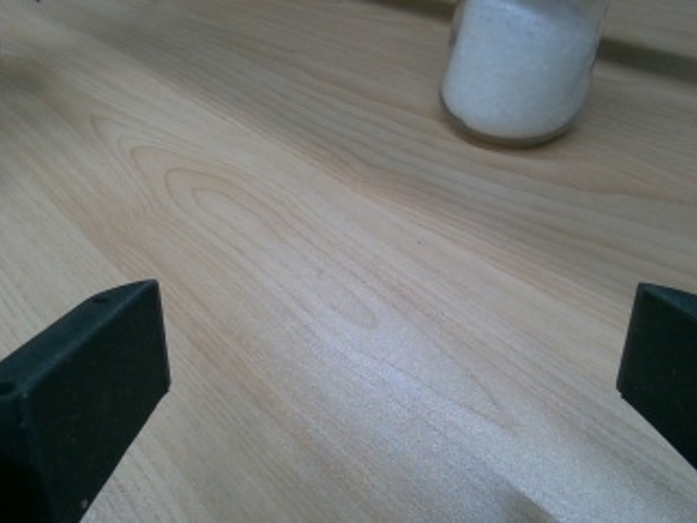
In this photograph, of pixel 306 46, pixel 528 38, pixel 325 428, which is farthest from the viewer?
pixel 306 46

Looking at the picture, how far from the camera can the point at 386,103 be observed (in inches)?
8.60

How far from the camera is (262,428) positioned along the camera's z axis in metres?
0.106

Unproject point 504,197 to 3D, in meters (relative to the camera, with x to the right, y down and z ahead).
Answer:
(0.055, -0.023, 0.167)

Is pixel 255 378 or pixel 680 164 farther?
pixel 680 164

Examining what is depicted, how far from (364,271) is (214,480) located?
69 millimetres

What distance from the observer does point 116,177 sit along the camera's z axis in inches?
6.90

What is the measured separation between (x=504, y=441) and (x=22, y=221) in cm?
16.2

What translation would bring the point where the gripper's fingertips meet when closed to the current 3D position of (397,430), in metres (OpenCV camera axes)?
(0.002, 0.029, -0.007)

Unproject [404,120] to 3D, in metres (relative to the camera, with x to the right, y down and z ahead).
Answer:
(0.024, -0.061, 0.206)

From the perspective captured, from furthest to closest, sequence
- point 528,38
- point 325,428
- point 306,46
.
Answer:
point 306,46, point 528,38, point 325,428

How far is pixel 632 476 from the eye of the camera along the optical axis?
3.87 inches

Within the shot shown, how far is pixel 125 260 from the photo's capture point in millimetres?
144

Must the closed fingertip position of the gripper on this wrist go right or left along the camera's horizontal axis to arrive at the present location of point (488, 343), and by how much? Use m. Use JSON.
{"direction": "right", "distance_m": 0.027}

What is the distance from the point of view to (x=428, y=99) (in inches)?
8.69

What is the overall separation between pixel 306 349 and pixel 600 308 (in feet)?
0.270

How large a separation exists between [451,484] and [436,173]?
4.49 inches

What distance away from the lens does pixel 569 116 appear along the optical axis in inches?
7.05

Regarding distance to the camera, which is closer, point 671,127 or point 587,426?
point 587,426

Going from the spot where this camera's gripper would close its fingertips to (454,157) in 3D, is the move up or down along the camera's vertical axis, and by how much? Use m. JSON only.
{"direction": "up", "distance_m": 0.049}

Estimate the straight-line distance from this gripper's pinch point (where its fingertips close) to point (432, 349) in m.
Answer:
0.021

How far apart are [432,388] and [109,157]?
0.152m

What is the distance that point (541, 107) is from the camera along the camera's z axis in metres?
0.171

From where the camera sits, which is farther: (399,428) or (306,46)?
(306,46)

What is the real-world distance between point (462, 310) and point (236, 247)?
0.071 metres

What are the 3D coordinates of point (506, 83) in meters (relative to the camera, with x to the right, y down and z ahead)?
(0.056, -0.063, 0.168)

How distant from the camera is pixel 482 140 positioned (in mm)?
194
